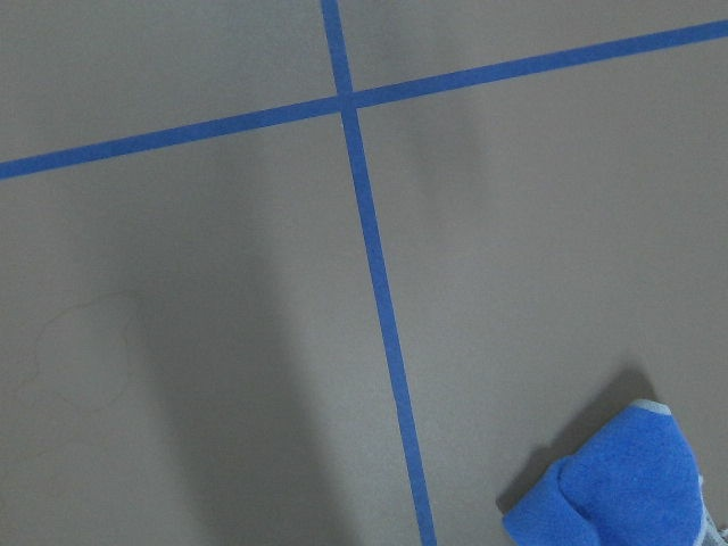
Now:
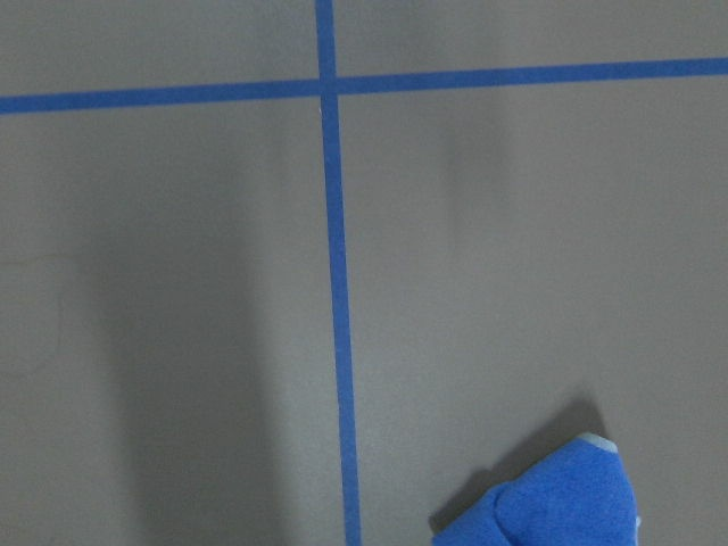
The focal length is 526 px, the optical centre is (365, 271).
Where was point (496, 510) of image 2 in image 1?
[560, 483]
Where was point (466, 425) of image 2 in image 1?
[520, 406]
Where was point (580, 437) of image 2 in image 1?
[633, 404]
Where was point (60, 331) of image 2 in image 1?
[128, 364]
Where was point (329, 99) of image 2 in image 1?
[349, 113]
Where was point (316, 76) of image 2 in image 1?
[334, 94]
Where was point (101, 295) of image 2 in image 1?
[161, 326]
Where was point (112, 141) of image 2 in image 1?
[153, 181]
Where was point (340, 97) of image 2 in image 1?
[359, 110]
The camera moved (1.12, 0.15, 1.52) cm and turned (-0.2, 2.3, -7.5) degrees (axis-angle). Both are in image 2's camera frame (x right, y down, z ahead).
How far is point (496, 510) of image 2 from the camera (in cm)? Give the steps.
Match in image 1: (560, 483)
Lens distortion: small
Without the rotation = (560, 483) rotated by (0.2, -2.3, 7.5) degrees = (508, 500)
Parallax in x = 508 - 496 = 12 px
Pixels from centre = 508 - 365 = 143 px
Depth = (focal length * move right - pixels from centre * move ahead) / parallax = (526 * 1.12 - 143 * 1.52) / 12 = (589.12 - 217.36) / 12 = 371.76 / 12 = 31.0 cm
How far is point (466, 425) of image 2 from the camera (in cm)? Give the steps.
Match in image 1: (520, 406)
Lens distortion: small
Without the rotation = (520, 406) rotated by (0.2, -2.3, 7.5) degrees = (479, 420)
Parallax in x = 479 - 466 = 13 px
Pixels from centre = 479 - 365 = 114 px
Depth = (focal length * move right - pixels from centre * move ahead) / parallax = (526 * 1.12 - 114 * 1.52) / 13 = (589.12 - 173.28) / 13 = 415.84 / 13 = 32.0 cm
